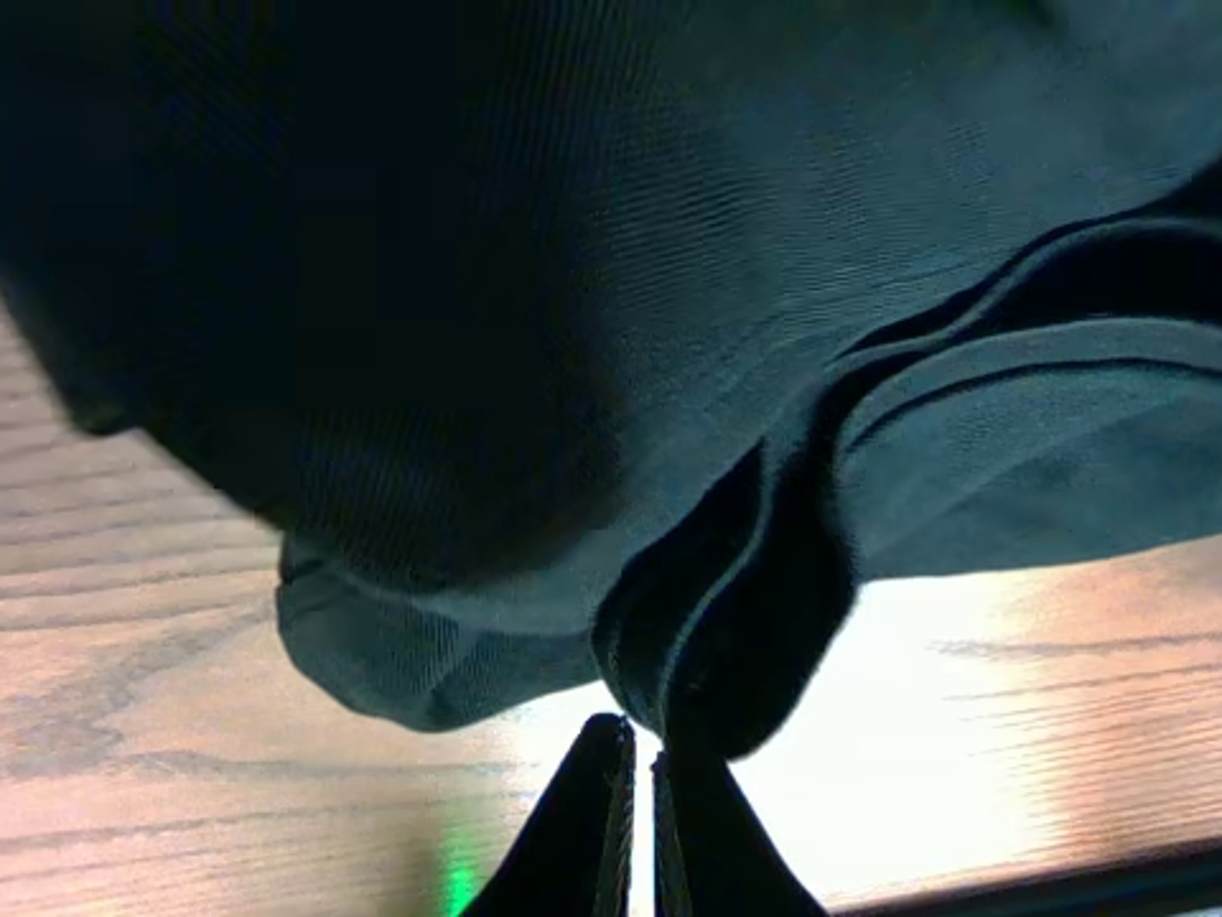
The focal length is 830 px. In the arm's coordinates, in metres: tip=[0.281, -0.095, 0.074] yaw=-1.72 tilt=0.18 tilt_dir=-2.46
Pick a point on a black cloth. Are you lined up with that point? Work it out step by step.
Black cloth: at (668, 314)
Where the gripper would land: (578, 470)
Offset right in the picture ≈ 0.017 m
Offset up in the picture ≈ 0.024 m
Picture right, in the arm's axes = (cos(yaw), sin(yaw)) = (cos(-1.72), sin(-1.72)) = (-0.149, -0.989)
Picture up, in the arm's axes = (-sin(yaw), cos(yaw)) = (0.989, -0.149)
Move = offset right × picture right + offset up × picture up = 0.017 × (-0.149, -0.989) + 0.024 × (0.989, -0.149) = (0.021, -0.020) m
New position = tip + move = (0.281, -0.095) + (0.021, -0.020) = (0.302, -0.115) m
Length of the move = √(0.021² + (-0.020)²) = 0.029 m
Lined up (within 0.02 m)? 0.029 ≥ 0.02, so no
